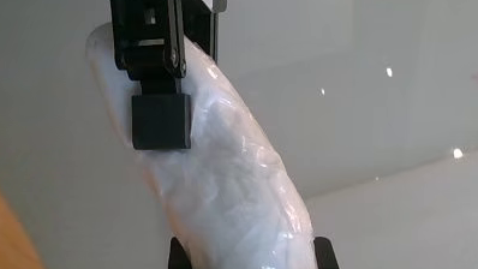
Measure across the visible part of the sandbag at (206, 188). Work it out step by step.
Actual size ≈ 4.3 cm
Endpoints: (164, 210), (278, 153)
Apparent size = √((278 - 164)² + (210 - 153)²) = 127 px
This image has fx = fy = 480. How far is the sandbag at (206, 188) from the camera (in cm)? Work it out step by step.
Depth = focal length × actual size / apparent size = 480 × 4.3 / 127 = 16.3 cm
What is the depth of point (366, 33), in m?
1.104
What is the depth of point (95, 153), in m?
0.974
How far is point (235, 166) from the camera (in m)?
0.153
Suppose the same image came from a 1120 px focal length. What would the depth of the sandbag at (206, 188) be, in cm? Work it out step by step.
Depth = focal length × actual size / apparent size = 1120 × 4.3 / 127 = 37.9 cm
